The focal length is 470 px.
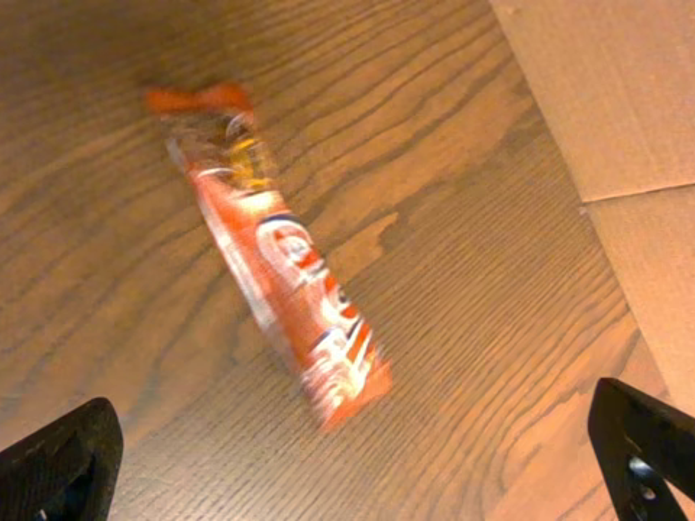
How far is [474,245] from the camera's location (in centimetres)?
31.4

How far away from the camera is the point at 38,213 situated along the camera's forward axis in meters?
0.199

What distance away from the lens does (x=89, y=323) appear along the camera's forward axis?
0.673 feet

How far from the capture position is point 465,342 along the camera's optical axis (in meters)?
0.305

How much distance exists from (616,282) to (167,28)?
0.372 meters

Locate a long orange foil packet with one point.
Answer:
[281, 295]

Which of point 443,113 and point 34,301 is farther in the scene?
point 443,113

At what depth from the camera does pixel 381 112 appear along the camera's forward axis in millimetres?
287

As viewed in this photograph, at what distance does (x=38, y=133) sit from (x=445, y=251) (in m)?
0.227

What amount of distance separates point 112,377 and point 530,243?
0.914 feet

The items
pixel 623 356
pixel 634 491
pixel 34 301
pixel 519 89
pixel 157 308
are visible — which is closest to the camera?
pixel 634 491

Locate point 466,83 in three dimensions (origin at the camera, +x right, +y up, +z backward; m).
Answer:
(0.082, 0.122, -0.322)

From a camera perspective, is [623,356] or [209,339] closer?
[209,339]

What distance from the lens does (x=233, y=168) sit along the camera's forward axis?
237 millimetres

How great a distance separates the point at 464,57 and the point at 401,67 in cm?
5.6

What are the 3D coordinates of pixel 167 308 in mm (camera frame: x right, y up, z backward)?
(-85, -23, -221)

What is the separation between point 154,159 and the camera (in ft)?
0.731

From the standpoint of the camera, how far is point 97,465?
0.282 ft
